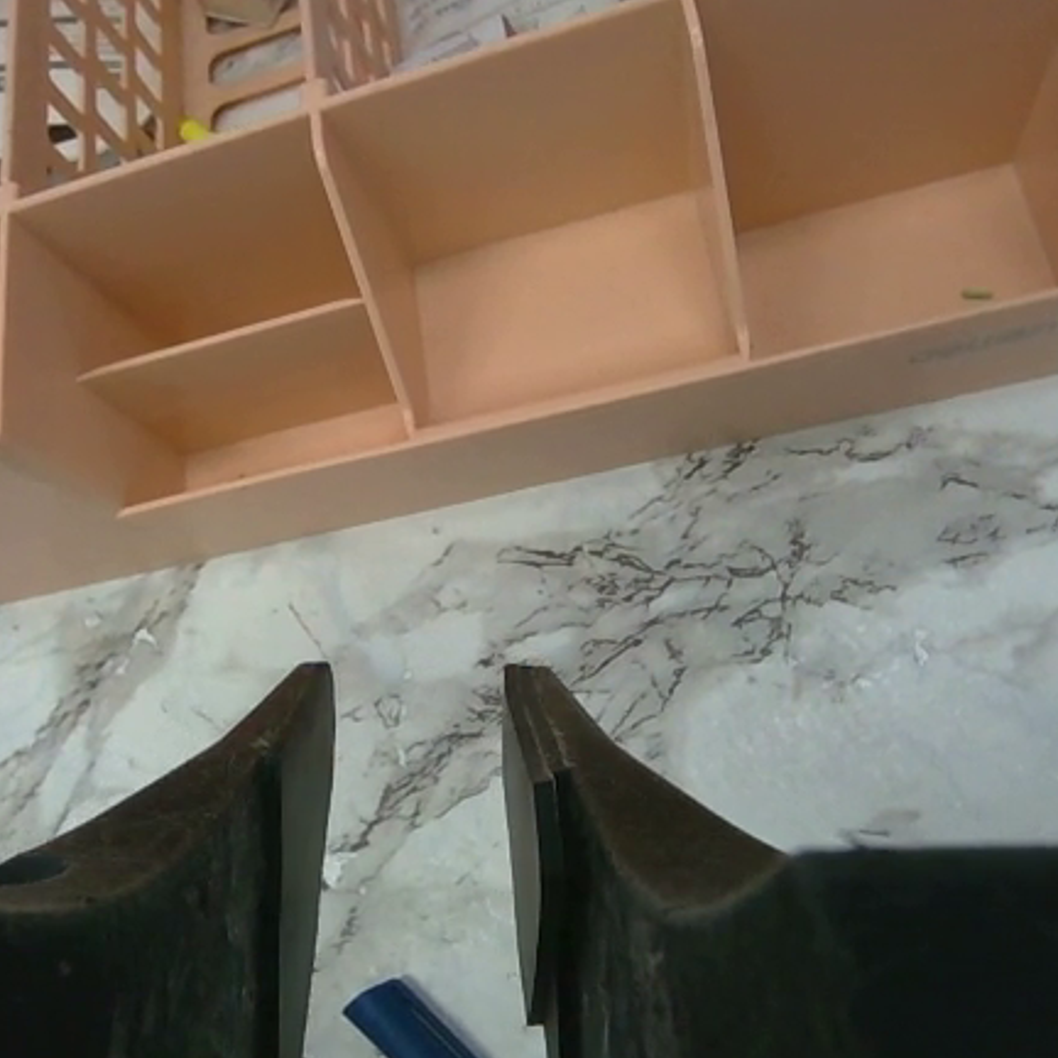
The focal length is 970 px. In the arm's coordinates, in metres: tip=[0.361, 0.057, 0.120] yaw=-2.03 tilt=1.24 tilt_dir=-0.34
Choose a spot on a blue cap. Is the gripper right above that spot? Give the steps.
Blue cap: at (390, 1012)
Spot straight below the gripper: (560, 766)
Error right in the image ≈ -0.042 m
Error up in the image ≈ -0.057 m
Image right, in the arm's axes = (cos(yaw), sin(yaw)) = (cos(-2.03), sin(-2.03)) = (-0.443, -0.896)
Image up, in the arm's axes = (-sin(yaw), cos(yaw)) = (0.896, -0.443)
Move = error right × image right + error up × image up = -0.042 × (-0.443, -0.896) + (-0.057) × (0.896, -0.443) = (-0.032, 0.063) m
New position = tip + move = (0.361, 0.057) + (-0.032, 0.063) = (0.329, 0.120) m
Distance to move = √((-0.032)² + 0.063²) = 0.071 m
Lined up (within 0.02 m)? 0.071 ≥ 0.02, so no
